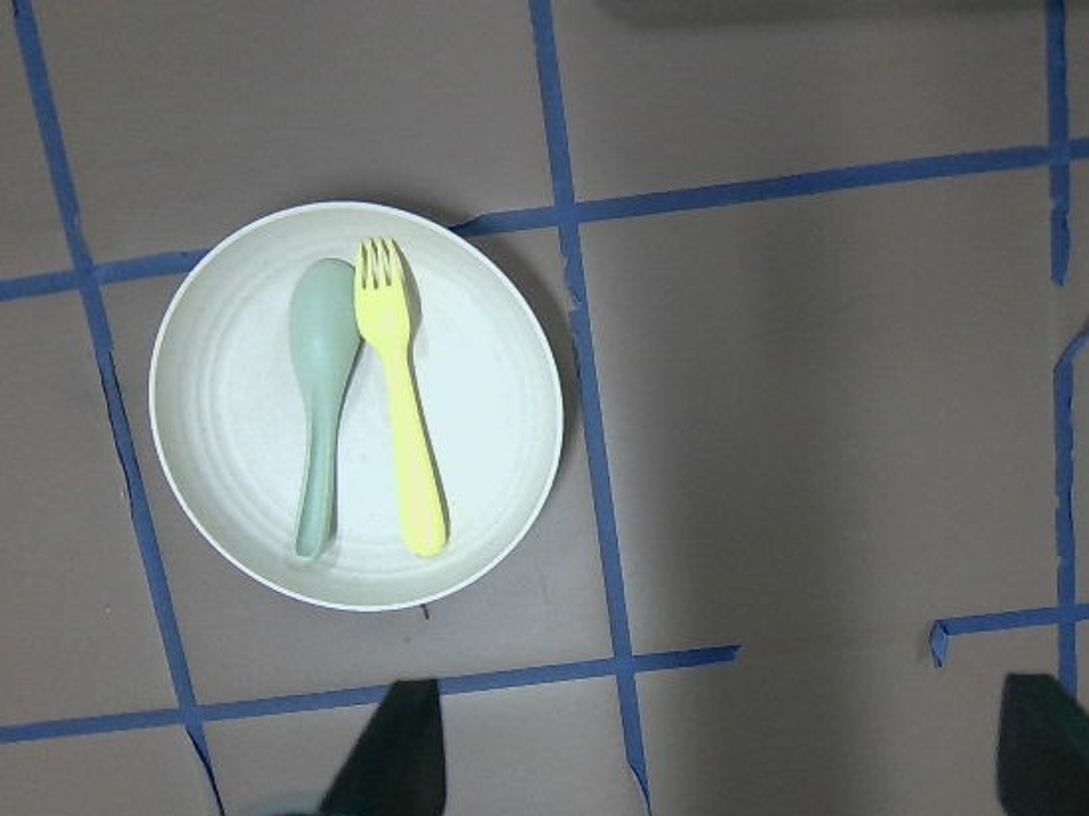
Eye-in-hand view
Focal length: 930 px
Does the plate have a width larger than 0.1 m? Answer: Yes
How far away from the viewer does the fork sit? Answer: About 0.446 m
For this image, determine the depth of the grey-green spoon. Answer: About 0.452 m
